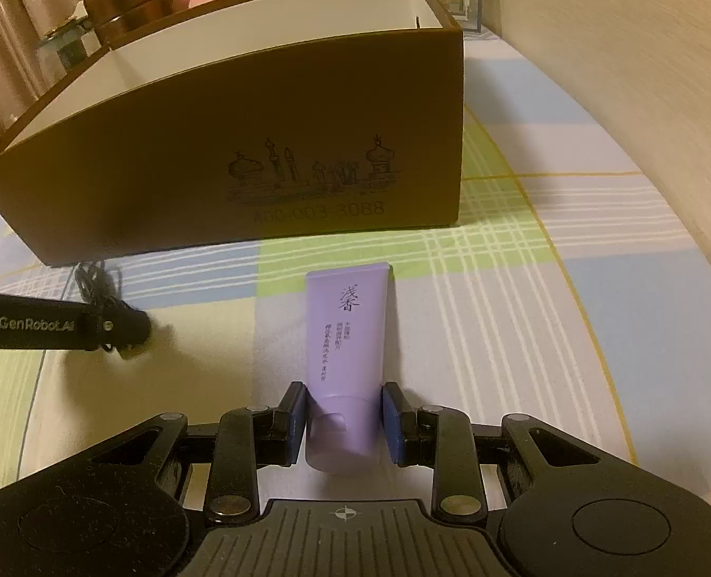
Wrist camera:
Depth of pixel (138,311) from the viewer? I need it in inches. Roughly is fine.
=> Around 8 inches.
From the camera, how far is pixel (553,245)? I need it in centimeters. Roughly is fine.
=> Around 21 centimeters.
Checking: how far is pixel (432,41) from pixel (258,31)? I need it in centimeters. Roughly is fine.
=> Around 29 centimeters.
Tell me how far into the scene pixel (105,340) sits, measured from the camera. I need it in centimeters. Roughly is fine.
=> Around 19 centimeters.
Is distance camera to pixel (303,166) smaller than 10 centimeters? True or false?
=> False.
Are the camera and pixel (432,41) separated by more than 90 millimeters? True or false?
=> True.
